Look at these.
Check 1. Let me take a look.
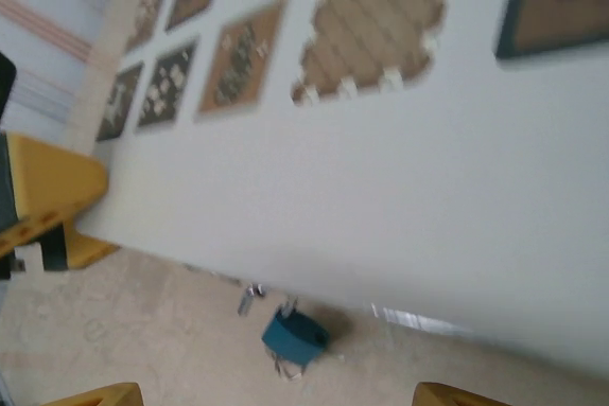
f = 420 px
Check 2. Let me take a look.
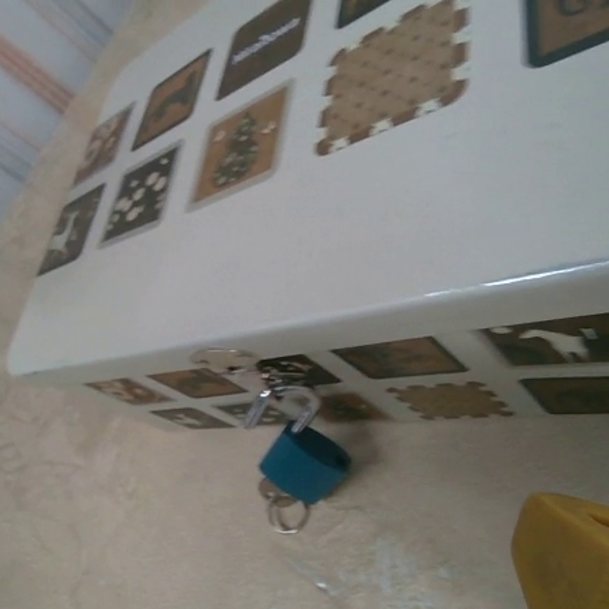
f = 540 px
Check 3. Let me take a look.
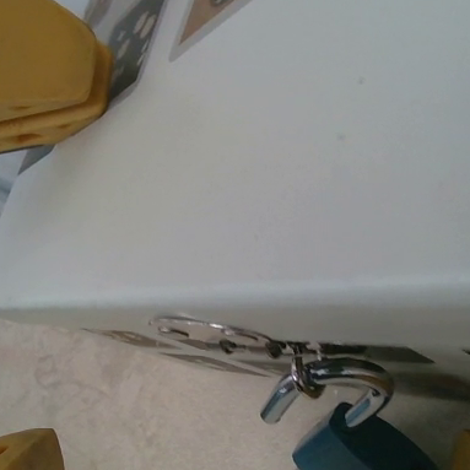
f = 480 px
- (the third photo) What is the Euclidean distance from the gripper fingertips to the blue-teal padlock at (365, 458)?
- 0.9 inches.
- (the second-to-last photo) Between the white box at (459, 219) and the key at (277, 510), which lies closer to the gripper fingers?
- The white box.
